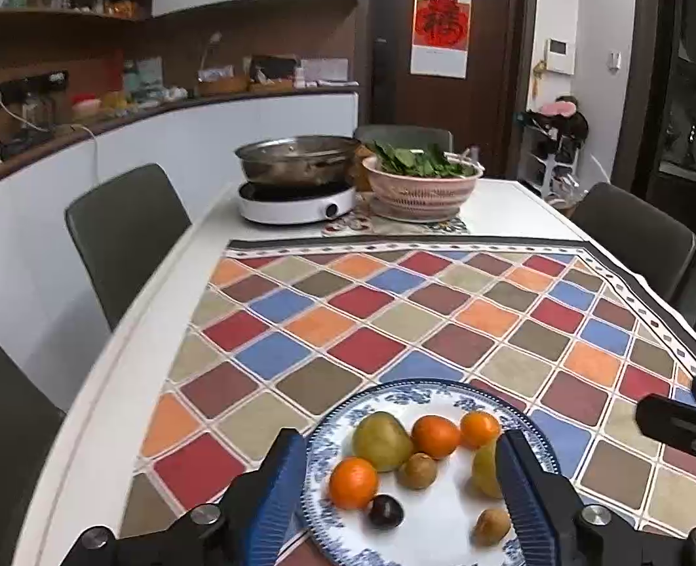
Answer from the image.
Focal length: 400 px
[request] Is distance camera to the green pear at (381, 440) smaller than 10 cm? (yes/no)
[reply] No.
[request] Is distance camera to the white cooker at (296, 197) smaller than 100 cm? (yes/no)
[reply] Yes.
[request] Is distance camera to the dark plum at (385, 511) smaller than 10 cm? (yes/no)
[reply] No.
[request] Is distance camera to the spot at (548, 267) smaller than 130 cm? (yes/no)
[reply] Yes.
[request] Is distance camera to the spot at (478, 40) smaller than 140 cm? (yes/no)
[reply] No.
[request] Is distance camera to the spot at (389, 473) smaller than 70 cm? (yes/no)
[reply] Yes.
